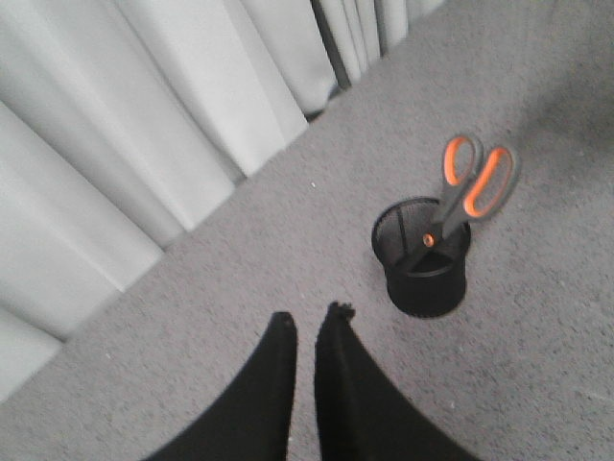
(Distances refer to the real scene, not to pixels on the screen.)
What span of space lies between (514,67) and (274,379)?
2.355ft

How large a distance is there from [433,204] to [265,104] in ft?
0.903

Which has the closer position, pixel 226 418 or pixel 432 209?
pixel 226 418

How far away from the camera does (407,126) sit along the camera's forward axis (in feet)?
2.184

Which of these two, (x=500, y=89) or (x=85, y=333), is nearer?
(x=85, y=333)

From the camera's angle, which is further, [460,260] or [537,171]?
[537,171]

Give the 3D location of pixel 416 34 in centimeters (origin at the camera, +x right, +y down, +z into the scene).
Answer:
(18.3, -29.6, 79.6)

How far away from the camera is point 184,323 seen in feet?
1.803

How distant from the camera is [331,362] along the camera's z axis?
0.088 m

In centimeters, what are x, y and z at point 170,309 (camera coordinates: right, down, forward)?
(-16.4, 11.7, 56.5)

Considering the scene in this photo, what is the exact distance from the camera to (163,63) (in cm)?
52.7

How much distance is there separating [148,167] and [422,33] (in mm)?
514

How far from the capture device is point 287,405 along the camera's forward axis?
7.7 cm

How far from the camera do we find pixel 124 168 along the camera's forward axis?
535 millimetres

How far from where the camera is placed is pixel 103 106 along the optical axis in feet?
1.520

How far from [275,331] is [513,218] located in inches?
19.60

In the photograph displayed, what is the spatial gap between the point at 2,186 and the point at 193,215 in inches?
9.26

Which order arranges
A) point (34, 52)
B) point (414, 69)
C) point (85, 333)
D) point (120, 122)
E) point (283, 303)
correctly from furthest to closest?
point (414, 69) → point (85, 333) → point (283, 303) → point (120, 122) → point (34, 52)

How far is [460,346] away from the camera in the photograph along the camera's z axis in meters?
0.462

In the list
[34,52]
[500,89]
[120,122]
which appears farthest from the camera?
[500,89]

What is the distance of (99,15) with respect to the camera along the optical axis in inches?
17.36

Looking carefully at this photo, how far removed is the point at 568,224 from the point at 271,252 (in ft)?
1.100

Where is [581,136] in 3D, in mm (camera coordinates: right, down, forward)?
(335, -91, 584)
